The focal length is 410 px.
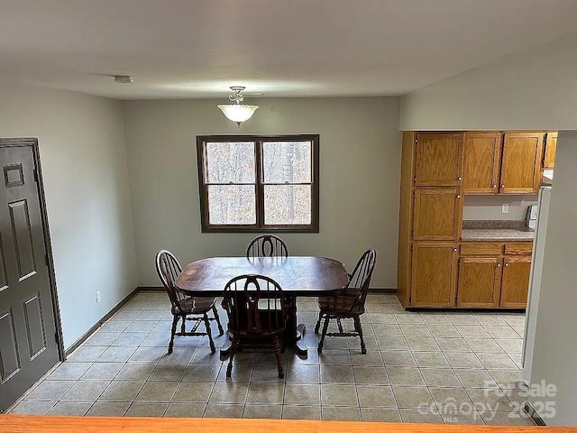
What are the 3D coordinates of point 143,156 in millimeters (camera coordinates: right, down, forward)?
(-1840, -762, 5258)

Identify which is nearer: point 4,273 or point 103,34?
point 103,34

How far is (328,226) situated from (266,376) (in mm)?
2248

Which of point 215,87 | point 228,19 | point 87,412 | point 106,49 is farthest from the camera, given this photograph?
point 215,87

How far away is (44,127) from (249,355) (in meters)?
2.76

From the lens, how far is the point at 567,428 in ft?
2.23

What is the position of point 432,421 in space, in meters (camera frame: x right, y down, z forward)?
(1.05, 1.49, 3.01)

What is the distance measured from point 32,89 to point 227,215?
2.57 metres

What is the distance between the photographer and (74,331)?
4.09 meters

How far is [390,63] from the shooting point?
8.10ft

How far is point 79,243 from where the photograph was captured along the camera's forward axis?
4.21 m

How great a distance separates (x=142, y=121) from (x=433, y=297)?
4.12 metres

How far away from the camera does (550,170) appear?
15.5 feet

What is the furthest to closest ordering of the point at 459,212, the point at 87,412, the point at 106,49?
1. the point at 459,212
2. the point at 87,412
3. the point at 106,49

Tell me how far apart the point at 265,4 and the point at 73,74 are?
2.14 meters

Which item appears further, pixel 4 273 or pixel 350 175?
pixel 350 175

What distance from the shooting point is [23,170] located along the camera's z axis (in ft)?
11.0

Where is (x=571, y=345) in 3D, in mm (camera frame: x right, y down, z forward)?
(1759, 805, 2574)

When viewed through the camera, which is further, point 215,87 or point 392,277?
point 392,277

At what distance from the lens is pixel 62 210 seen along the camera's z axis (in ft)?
12.8

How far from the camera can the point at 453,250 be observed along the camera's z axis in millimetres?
4707

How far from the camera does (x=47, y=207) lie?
3.66 meters

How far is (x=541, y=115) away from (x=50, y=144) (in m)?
3.79
